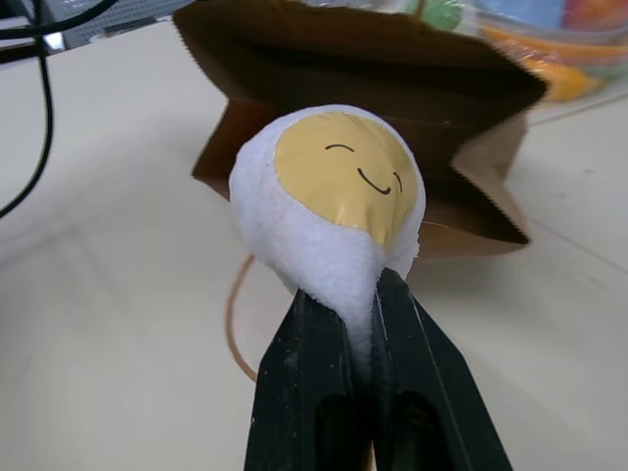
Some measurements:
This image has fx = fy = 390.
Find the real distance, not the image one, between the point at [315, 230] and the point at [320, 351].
~25 mm.
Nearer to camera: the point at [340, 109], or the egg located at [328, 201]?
The egg located at [328, 201].
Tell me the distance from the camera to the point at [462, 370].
~62 mm.
